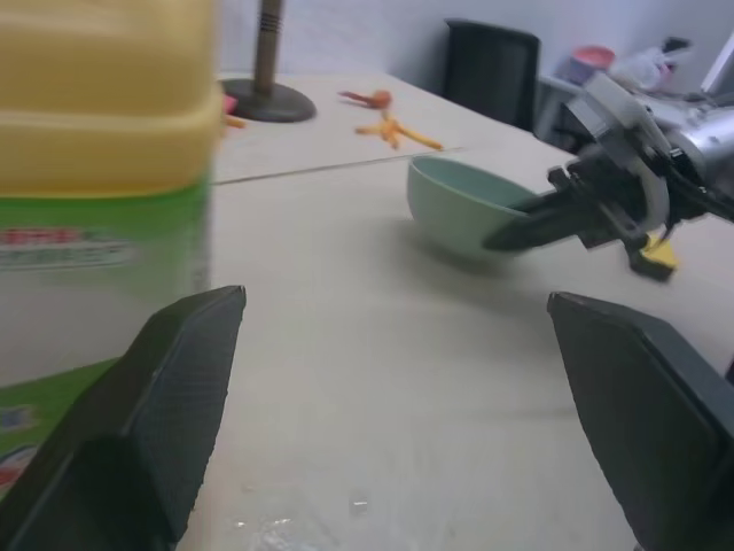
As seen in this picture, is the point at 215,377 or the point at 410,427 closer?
the point at 215,377

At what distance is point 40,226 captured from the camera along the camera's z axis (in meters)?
0.08

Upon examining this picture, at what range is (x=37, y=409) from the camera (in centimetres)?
10.5

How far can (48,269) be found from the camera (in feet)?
0.28

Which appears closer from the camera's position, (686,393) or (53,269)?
(686,393)

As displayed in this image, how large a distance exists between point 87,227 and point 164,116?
27 millimetres

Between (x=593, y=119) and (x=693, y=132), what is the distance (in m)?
0.07

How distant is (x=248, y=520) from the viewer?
181 mm

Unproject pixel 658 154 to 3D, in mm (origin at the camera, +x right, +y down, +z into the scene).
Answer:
(175, -74, 268)

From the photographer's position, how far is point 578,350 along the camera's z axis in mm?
88

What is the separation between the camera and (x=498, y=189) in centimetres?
40.0

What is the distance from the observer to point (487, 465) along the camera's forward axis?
22.3 cm

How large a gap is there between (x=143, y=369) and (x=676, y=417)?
0.07 metres

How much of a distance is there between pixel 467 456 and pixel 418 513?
42 millimetres

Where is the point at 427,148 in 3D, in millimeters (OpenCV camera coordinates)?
(81, -172, 606)

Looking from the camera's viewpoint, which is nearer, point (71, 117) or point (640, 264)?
point (71, 117)

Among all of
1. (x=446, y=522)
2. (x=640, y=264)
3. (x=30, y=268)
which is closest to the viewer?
(x=30, y=268)

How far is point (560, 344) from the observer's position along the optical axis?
9.9 cm

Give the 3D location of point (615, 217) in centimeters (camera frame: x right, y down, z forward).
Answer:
(15.7, -3.8, 28.4)

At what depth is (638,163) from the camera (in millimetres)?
271

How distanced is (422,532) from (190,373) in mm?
161

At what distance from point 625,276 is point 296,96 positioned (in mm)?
467

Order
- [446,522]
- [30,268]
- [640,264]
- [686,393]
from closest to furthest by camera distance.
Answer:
[686,393], [30,268], [446,522], [640,264]
